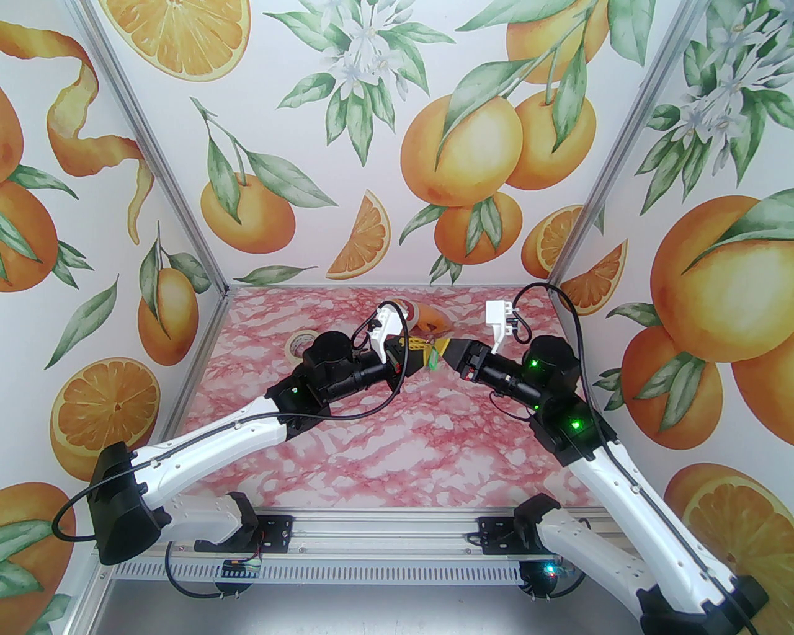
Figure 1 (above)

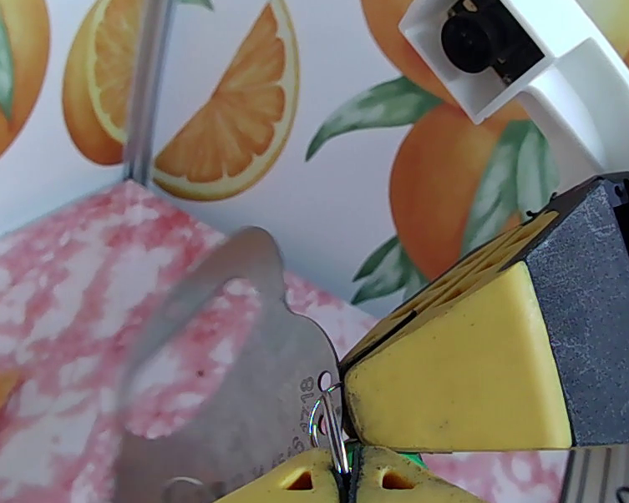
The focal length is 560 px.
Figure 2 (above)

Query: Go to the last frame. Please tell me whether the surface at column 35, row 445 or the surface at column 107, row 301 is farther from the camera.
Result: surface at column 107, row 301
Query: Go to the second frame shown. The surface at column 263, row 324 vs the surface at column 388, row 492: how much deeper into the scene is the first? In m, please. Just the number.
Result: 0.562
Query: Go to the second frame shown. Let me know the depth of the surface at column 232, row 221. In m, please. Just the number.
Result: 0.805
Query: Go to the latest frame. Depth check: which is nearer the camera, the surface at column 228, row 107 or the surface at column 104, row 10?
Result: surface at column 104, row 10
